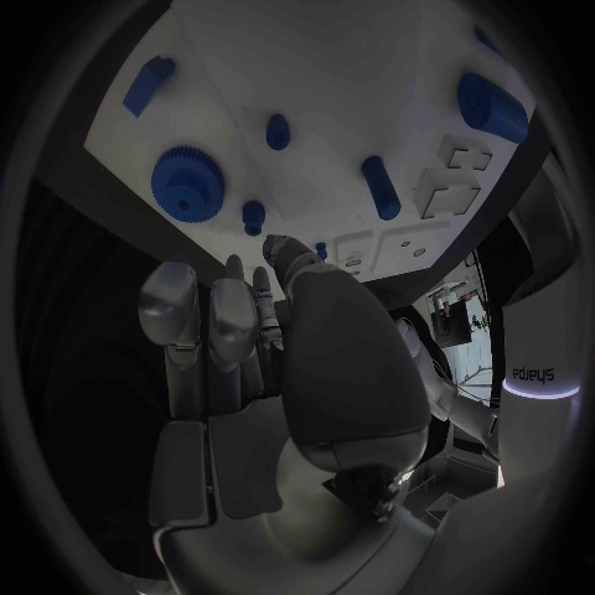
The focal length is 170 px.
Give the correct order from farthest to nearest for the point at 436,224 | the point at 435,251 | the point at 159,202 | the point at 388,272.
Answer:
the point at 388,272 > the point at 435,251 > the point at 436,224 > the point at 159,202

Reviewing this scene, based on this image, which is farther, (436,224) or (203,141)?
(436,224)

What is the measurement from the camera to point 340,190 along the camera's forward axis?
4.91 inches

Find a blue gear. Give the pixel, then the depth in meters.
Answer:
(187,182), 0.096 meters

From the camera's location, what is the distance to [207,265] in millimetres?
239

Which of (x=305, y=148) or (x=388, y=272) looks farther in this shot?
(x=388, y=272)

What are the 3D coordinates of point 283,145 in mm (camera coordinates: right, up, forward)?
(-6, 66, 77)

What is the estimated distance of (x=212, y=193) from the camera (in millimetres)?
115

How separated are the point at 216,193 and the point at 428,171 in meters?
0.192

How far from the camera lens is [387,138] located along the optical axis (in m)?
0.084

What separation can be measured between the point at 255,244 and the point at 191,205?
0.098 metres

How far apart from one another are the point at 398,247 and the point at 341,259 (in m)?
0.090

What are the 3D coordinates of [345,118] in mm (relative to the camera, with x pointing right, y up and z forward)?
(31, 86, 75)

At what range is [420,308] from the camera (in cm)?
128.4

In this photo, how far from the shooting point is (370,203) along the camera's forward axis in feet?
0.511

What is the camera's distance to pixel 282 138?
0.241ft

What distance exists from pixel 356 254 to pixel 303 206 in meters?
0.124

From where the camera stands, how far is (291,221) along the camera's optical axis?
17.3 cm
